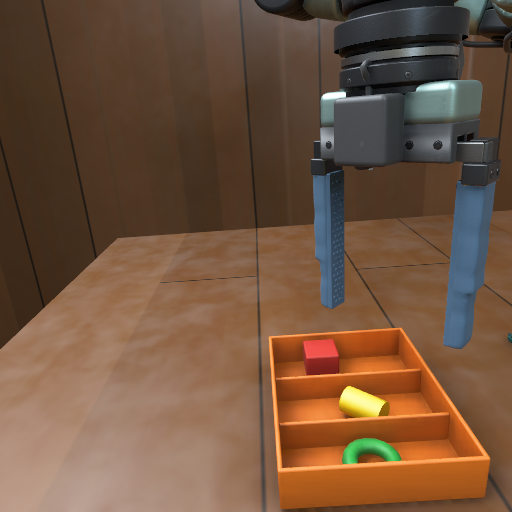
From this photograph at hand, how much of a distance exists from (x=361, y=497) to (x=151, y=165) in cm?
159.6

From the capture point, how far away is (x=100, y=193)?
1.716 meters

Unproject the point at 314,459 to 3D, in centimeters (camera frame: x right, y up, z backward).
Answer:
(3.9, -13.4, -27.7)

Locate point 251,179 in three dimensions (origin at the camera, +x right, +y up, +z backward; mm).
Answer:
(-18, 311, -1701)

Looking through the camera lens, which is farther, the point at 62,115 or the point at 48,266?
the point at 48,266

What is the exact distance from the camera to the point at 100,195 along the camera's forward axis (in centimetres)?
171.9

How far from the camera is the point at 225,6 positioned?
1497 millimetres

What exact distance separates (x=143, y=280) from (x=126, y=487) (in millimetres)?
369

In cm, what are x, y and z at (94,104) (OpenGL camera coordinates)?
(-61.8, 58.0, -160.3)

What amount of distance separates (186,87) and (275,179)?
1.598ft

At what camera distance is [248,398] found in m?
0.344

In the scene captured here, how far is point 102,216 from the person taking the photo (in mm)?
1748

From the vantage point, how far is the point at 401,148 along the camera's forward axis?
8.79 inches

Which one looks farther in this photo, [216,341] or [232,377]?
[216,341]

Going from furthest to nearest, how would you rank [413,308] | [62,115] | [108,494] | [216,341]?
[62,115] → [413,308] → [216,341] → [108,494]

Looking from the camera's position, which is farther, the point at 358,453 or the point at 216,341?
the point at 216,341

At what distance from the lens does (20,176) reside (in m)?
1.691

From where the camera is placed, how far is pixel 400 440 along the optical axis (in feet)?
0.933

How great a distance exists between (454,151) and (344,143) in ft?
0.181

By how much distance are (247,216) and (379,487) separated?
1.543 m

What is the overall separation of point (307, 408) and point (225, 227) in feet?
4.831

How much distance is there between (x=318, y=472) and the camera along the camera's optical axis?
23.7 centimetres

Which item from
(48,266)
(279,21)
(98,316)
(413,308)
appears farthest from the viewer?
(48,266)
